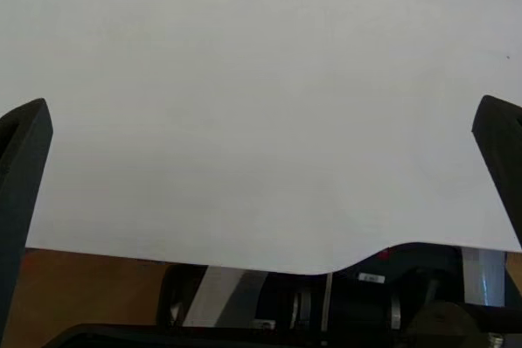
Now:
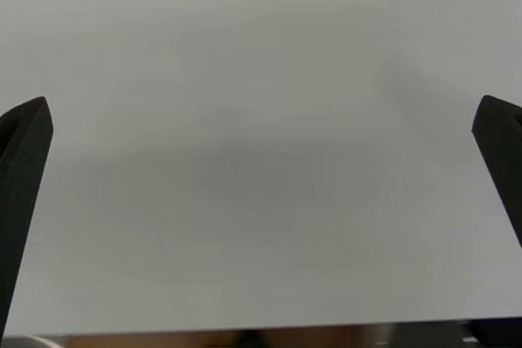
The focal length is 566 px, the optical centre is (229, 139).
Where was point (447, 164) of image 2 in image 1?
[237, 104]
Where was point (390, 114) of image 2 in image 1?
[196, 44]
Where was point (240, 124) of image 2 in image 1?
[55, 20]
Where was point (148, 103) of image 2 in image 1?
out of view
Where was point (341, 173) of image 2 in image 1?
[142, 91]
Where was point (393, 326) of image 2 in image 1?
[164, 276]
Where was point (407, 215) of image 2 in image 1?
[195, 147]
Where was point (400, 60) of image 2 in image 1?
out of view
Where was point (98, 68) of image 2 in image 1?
out of view
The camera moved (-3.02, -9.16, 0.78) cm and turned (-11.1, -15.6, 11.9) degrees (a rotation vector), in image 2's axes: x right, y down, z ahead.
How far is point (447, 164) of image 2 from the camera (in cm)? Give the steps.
Same point in image 1: (237, 104)
Lens distortion: small
Corrected for the turn = (237, 104) rotated by (11.1, 15.6, -11.9) degrees = (378, -30)
Parallax in y = -30 - 164 = -194 px
Pixels from centre = -30 - 139 = -169 px
Depth = (focal length * move down - pixels from centre * move ahead) / parallax = (566 * (-9.16) - (-169) * 0.78) / (-194) = (-5184.56 - (-131.82)) / (-194) = -5052.74 / (-194) = 26.0 cm
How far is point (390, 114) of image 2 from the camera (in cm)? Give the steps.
Same point in image 1: (196, 44)
Lens distortion: small
Corrected for the turn = (196, 44) rotated by (11.1, 15.6, -11.9) degrees = (321, -84)
Parallax in y = -84 - 114 = -198 px
Pixels from centre = -84 - 139 = -223 px
Depth = (focal length * move down - pixels from centre * move ahead) / parallax = (566 * (-9.16) - (-223) * 0.78) / (-198) = (-5184.56 - (-173.94)) / (-198) = -5010.62 / (-198) = 25.3 cm
